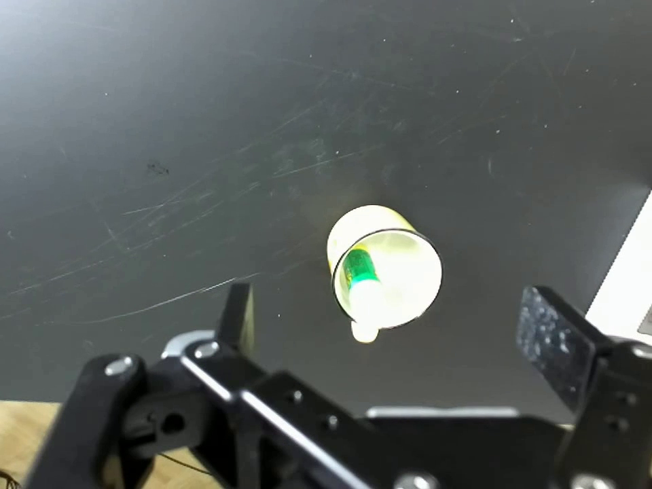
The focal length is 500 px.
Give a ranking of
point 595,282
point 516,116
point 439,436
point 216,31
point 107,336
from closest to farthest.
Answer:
1. point 439,436
2. point 216,31
3. point 516,116
4. point 107,336
5. point 595,282

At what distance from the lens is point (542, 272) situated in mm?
542

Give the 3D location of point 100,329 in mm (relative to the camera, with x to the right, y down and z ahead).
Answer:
(-238, 90, 512)

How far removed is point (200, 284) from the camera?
50.5 cm

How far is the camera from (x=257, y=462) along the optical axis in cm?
9.7

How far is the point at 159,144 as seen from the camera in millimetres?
449

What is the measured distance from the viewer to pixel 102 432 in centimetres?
8.5

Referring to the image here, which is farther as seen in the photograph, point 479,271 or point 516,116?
point 479,271

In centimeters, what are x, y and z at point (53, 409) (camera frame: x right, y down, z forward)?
(-79.5, 48.4, 140.9)

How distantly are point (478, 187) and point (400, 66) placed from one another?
5.57 inches

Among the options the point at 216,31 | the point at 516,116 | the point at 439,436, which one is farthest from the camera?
the point at 516,116

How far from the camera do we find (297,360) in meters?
0.551

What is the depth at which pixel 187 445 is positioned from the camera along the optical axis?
0.371 feet

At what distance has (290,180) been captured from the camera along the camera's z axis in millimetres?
475

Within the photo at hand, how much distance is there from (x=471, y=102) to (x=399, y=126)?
0.224 ft

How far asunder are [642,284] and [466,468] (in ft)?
1.702

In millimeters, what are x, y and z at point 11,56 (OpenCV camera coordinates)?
(-267, -160, 409)

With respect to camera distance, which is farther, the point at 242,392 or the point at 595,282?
the point at 595,282

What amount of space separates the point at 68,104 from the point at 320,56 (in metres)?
0.226

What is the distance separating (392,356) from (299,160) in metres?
0.245

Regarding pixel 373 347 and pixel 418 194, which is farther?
pixel 373 347

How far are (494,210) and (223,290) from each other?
0.937ft

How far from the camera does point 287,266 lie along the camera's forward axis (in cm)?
50.8
